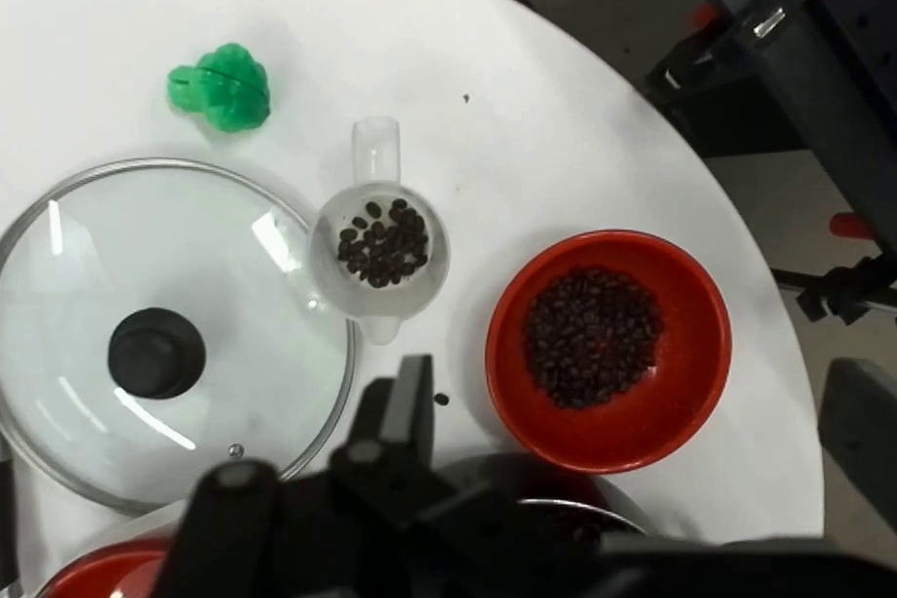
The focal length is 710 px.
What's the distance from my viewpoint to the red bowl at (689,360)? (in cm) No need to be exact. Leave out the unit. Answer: 52
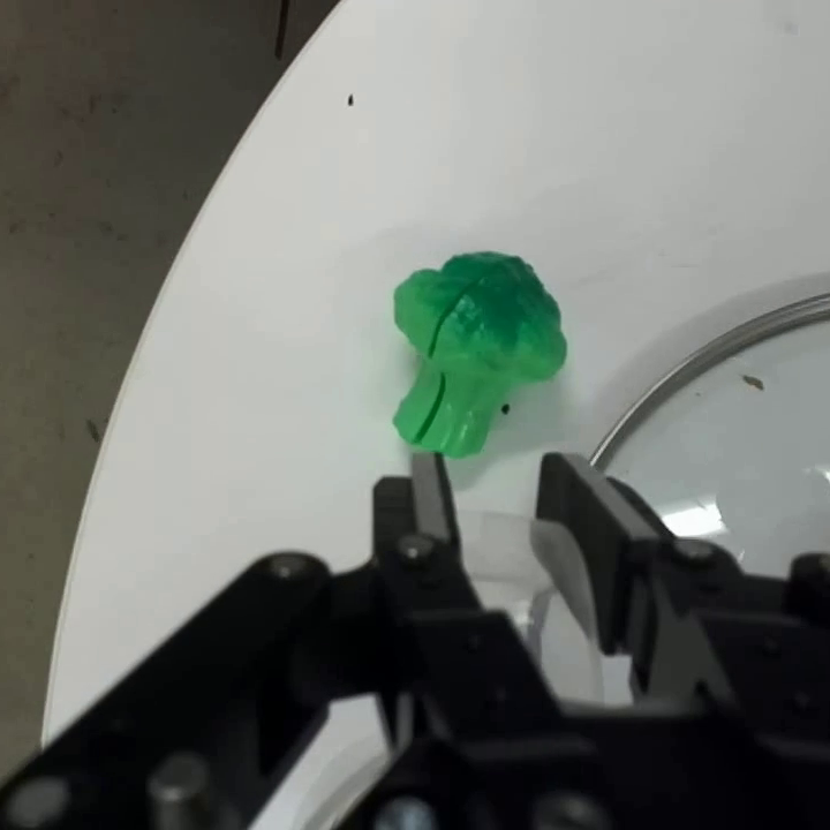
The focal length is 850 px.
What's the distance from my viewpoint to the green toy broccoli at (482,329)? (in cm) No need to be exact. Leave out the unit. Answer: 23
